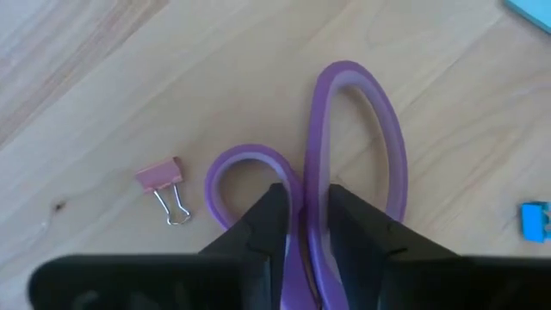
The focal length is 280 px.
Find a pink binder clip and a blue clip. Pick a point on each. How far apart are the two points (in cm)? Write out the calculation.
Pink binder clip: at (164, 176), depth ≈ 10.0 cm
Blue clip: at (535, 219), depth ≈ 11.2 cm
Offset across the image ≈ 14.7 cm
Depth offset = 11.2 - 10.0 = 1.2 cm
Distance = sqrt(offset across the image^2 + depth offset^2) = sqrt(14.7^2 + 1.2^2) = 14.7 cm
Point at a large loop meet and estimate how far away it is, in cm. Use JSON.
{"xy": [303, 184], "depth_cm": 10.3}
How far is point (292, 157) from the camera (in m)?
0.10
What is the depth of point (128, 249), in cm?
9.9
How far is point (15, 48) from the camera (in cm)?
9.5
